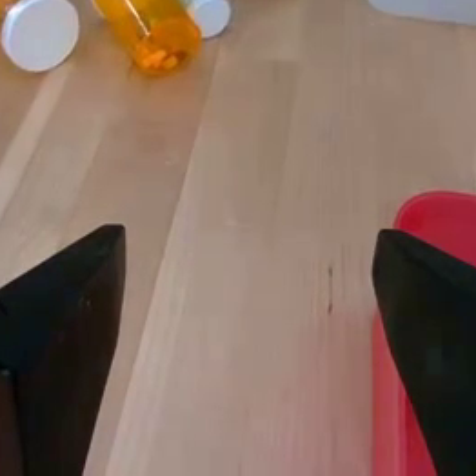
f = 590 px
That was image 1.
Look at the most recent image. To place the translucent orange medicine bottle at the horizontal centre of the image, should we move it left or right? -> right
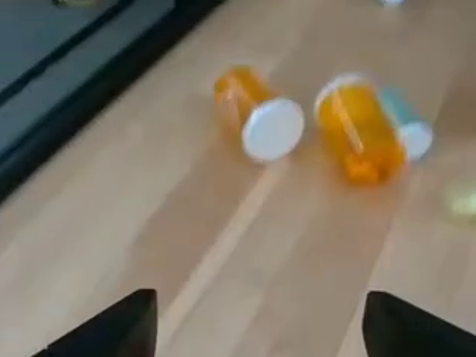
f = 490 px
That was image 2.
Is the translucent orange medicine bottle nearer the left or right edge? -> right
